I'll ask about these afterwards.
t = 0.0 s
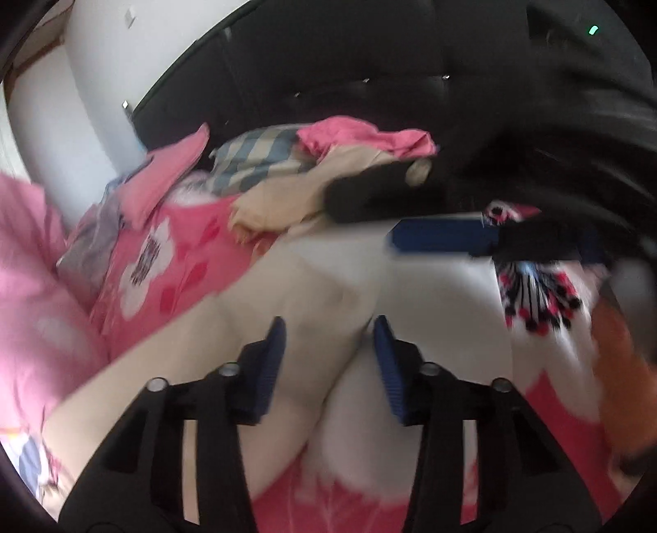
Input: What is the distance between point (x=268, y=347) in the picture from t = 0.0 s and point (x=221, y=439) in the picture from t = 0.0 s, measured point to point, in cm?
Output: 4.4 centimetres
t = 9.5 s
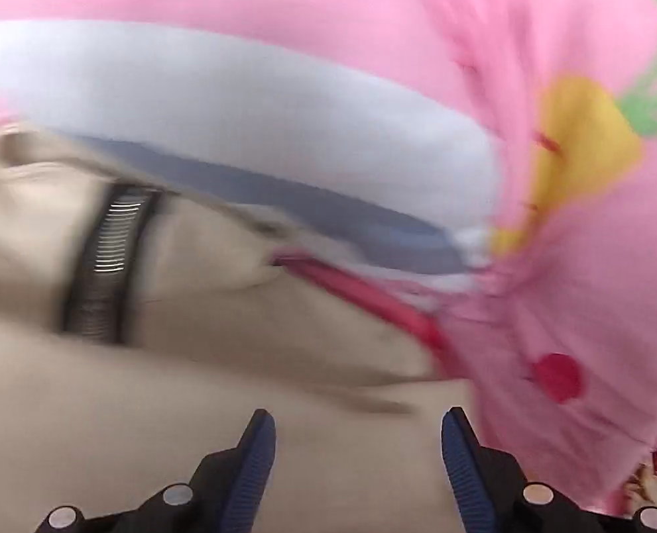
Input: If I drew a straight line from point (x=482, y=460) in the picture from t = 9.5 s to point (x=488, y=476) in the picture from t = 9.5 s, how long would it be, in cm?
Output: 0.5 centimetres
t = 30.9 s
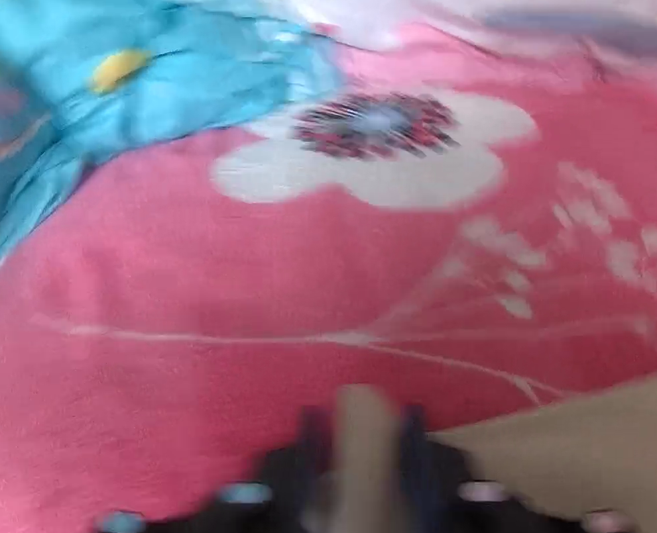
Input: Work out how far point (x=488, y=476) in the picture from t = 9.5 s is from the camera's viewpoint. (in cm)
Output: 6.7 centimetres
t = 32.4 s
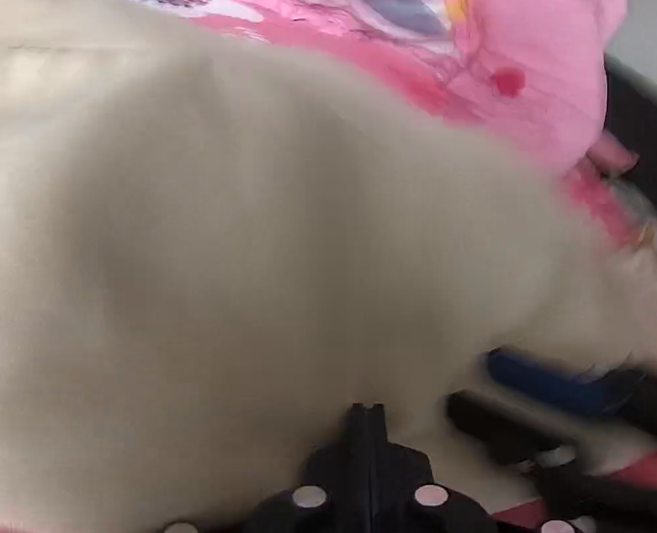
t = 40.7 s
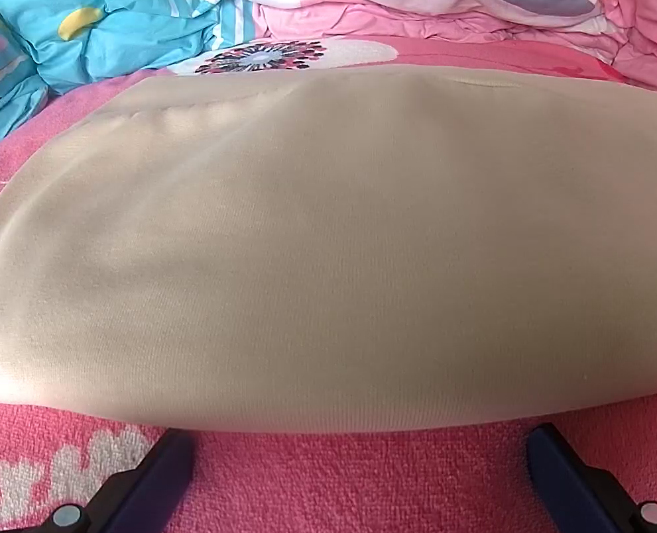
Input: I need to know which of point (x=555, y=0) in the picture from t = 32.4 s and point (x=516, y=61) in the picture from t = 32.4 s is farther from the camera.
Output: Point (x=516, y=61) in the picture from t = 32.4 s
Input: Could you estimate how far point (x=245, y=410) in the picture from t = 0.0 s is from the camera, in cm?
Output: 6.0 centimetres
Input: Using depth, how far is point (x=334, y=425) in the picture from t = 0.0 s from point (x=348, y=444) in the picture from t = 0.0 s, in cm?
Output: 1.2 centimetres
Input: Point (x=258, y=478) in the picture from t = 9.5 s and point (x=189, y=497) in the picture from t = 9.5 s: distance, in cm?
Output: 2.2 centimetres
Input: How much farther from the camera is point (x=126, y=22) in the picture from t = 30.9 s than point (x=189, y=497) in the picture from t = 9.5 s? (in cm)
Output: 16.0 centimetres
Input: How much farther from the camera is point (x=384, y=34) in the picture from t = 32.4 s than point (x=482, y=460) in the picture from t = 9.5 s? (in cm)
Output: 36.5 centimetres
